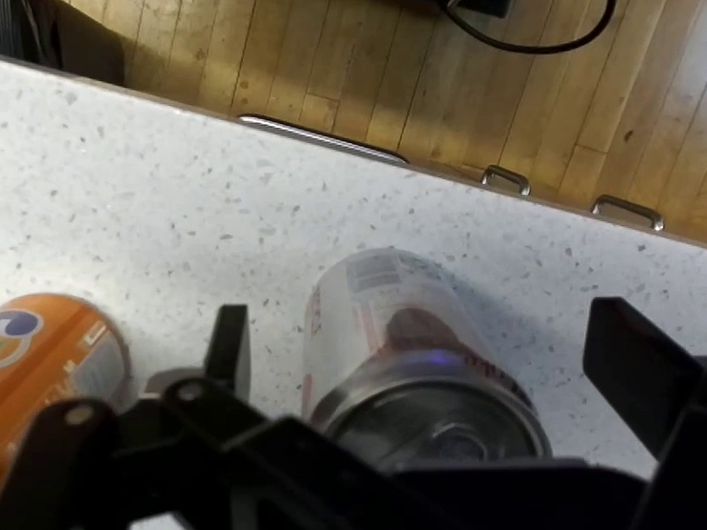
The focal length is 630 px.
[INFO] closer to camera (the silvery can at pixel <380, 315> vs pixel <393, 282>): the silvery can at pixel <380, 315>
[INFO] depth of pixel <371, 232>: 23.1 centimetres
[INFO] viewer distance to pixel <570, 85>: 103.0 centimetres
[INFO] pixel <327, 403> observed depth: 13.7 centimetres
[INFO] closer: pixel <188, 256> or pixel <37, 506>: pixel <37, 506>
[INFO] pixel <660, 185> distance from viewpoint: 108.1 centimetres
